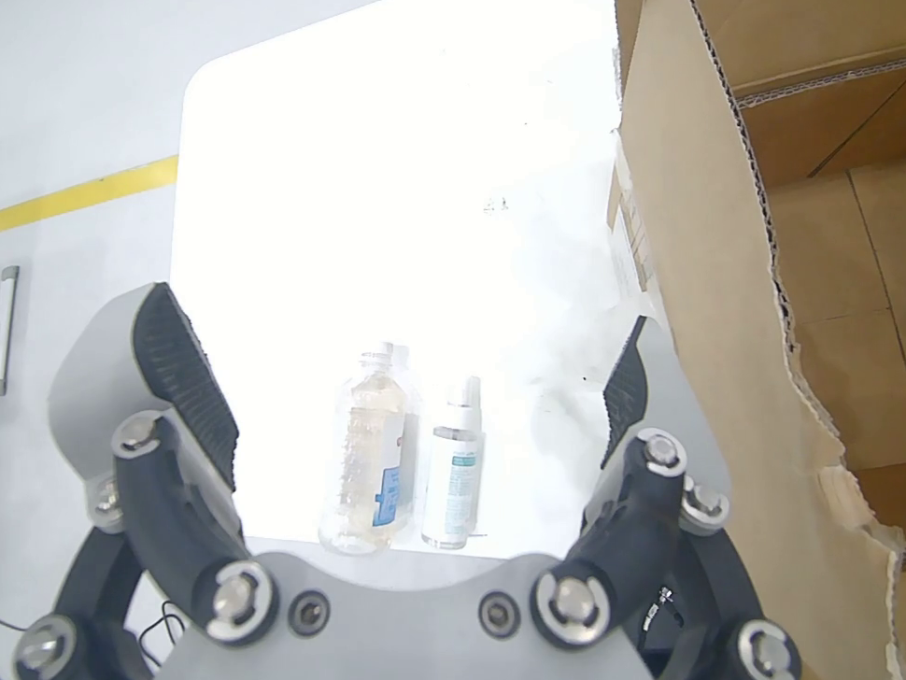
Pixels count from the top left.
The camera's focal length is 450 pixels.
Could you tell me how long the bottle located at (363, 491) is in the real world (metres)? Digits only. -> 0.179
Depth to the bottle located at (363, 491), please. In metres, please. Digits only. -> 0.380
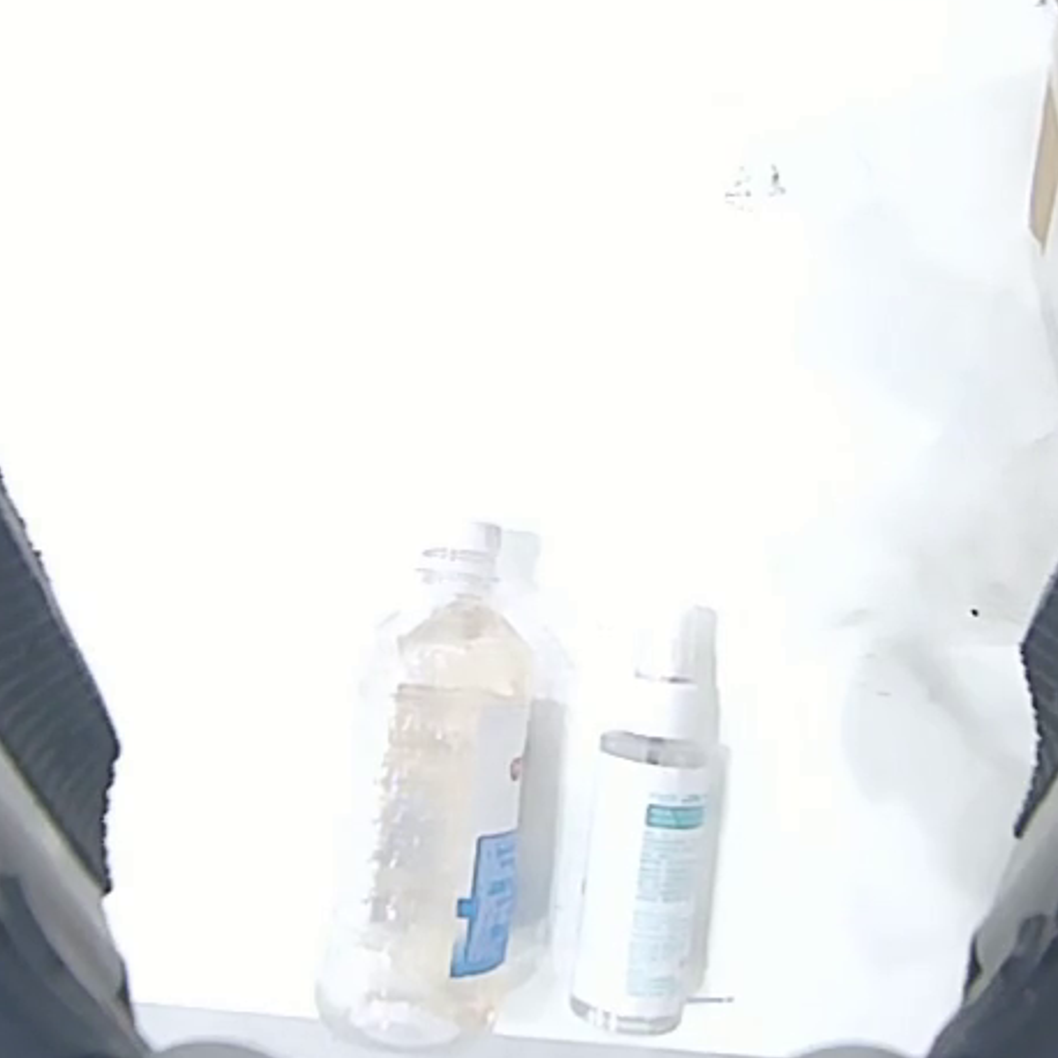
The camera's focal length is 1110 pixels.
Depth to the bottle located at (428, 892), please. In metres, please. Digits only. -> 0.379
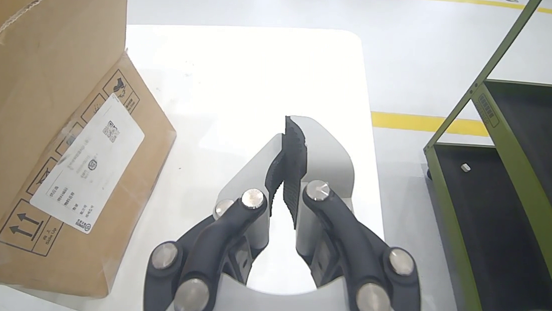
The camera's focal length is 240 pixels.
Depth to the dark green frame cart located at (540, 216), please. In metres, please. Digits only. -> 0.470
